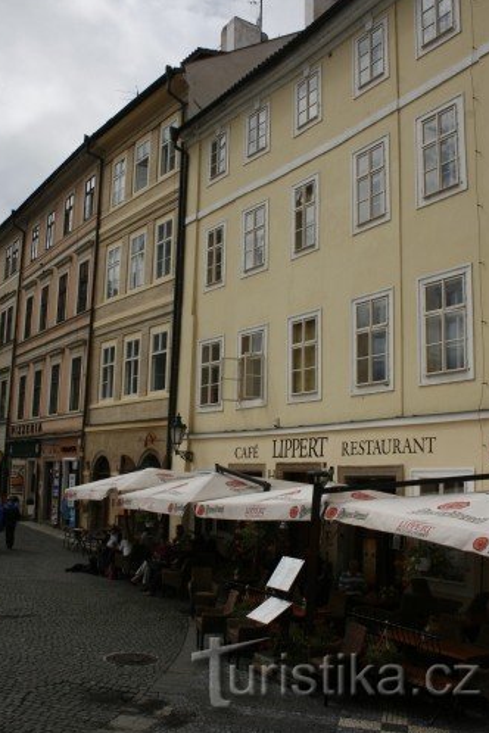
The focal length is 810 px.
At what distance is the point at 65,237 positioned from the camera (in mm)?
33766

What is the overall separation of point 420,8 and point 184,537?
13012 millimetres

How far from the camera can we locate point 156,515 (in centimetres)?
2247

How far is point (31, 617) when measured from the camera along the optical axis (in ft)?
45.0

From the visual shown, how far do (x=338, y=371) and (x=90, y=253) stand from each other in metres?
16.3

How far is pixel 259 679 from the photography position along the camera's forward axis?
10.3m

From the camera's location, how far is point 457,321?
1455 centimetres

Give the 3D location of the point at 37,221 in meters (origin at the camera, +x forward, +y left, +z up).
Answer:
(38.07, 9.78, 6.86)

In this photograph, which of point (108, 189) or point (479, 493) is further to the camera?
point (108, 189)

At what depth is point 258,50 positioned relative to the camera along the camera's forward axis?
2630cm

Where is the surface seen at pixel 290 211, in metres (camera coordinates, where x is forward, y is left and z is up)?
(19.58, -1.12, 3.75)

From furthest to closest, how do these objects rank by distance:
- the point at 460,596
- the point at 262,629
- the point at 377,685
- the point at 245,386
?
the point at 245,386
the point at 460,596
the point at 262,629
the point at 377,685

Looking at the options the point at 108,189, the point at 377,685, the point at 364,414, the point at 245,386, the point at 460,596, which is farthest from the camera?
the point at 108,189

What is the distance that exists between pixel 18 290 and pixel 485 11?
29.2 metres

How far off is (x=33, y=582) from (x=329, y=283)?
9.30 meters

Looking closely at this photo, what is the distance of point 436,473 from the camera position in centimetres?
1445

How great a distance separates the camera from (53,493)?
32.6 meters

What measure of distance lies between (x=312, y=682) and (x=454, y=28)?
39.3 ft

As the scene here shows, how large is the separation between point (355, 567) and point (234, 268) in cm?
936

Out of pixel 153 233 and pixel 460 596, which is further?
pixel 153 233

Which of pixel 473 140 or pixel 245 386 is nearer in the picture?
pixel 473 140

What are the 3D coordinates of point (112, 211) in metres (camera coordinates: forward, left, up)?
(29.43, 4.81, 5.67)

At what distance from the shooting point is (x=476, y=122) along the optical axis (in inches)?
574
